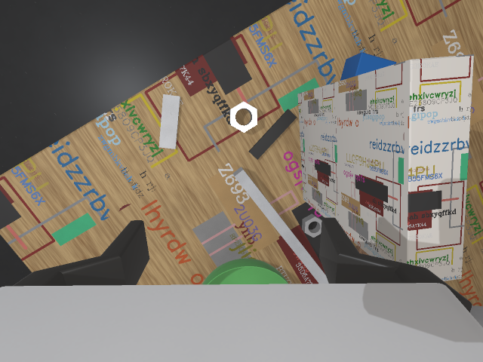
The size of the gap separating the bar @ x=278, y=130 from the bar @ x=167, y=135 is 0.092 m.
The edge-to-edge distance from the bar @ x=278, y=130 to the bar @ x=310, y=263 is 0.021 m.
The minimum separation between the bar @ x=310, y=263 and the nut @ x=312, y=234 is 0.013 m.
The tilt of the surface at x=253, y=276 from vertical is 90°.
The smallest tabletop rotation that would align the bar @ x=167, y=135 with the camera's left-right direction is 83°.
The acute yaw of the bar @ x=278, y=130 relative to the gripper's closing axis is 46°.
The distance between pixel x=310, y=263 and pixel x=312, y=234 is 0.039 m.
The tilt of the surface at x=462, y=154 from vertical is 90°.
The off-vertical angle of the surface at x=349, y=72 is 0°.
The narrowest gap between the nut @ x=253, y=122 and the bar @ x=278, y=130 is 0.017 m.
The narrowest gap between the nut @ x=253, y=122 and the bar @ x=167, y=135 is 0.061 m.
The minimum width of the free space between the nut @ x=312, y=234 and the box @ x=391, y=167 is 0.021 m.
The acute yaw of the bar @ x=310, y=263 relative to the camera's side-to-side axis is 53°.
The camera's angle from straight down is 12°.
